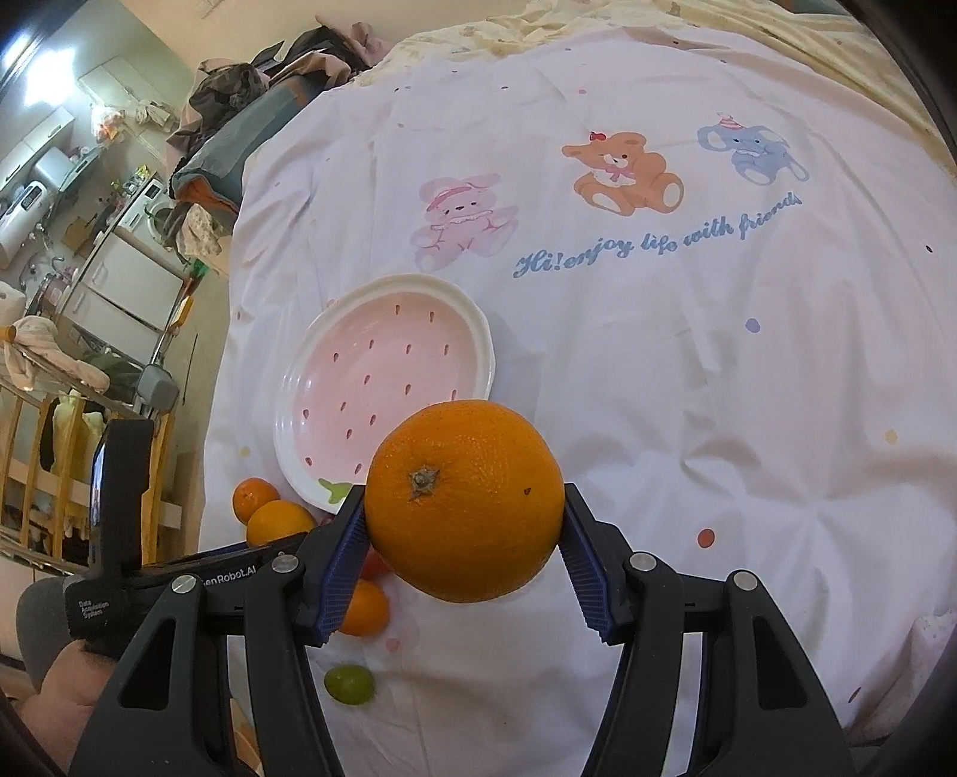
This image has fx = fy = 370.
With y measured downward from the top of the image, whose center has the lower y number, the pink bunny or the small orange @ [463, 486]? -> the pink bunny
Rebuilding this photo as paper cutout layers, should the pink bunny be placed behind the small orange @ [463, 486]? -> yes
